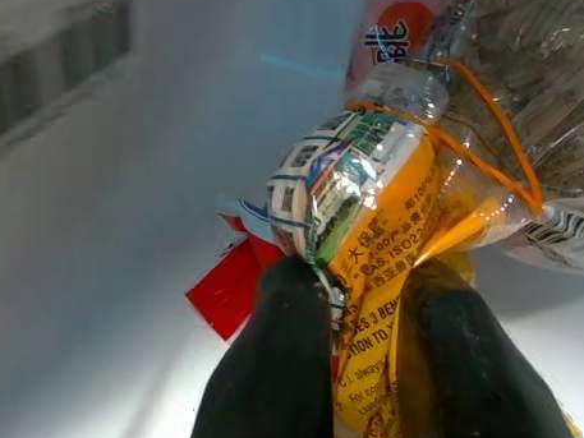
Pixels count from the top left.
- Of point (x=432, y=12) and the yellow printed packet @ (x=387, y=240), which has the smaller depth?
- The yellow printed packet @ (x=387, y=240).
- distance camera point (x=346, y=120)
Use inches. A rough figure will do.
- 4 inches.
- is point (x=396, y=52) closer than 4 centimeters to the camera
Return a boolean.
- False
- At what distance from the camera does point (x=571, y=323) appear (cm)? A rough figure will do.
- 14 centimeters.
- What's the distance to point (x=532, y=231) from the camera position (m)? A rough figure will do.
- 0.10 meters.
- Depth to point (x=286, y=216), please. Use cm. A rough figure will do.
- 9 centimeters.
